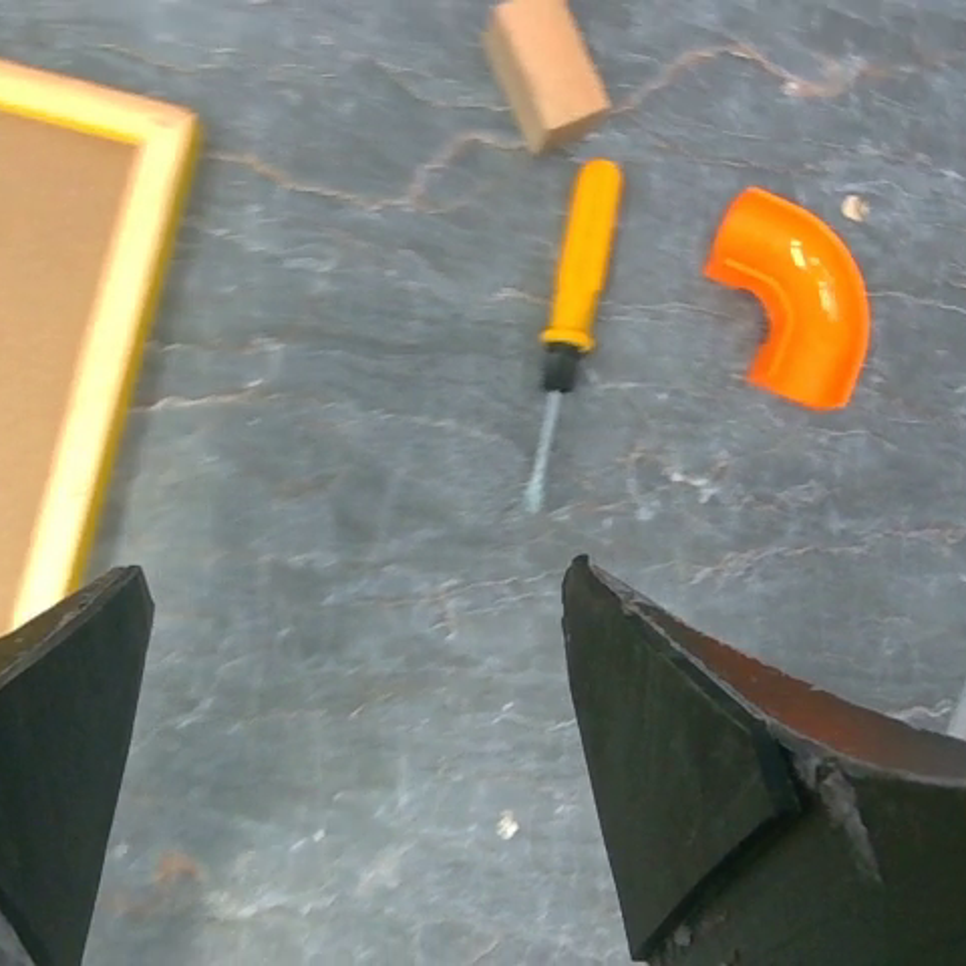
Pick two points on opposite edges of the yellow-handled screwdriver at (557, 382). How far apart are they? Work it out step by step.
True size ~ 13.5 cm
Edge pixels: (532, 512), (603, 159)
Apparent size = sqrt((603 - 532)**2 + (512 - 159)**2) = 360 px
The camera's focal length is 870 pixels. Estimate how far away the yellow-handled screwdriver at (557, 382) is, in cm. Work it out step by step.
Depth = focal length * true size / apparent size = 870 * 13.5 / 360 = 32.6 cm
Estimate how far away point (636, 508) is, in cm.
33.7
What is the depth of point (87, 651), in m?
0.12
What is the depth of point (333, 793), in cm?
32.7
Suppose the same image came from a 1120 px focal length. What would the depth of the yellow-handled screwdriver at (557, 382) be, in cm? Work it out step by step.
Depth = focal length * true size / apparent size = 1120 * 13.5 / 360 = 42.0 cm
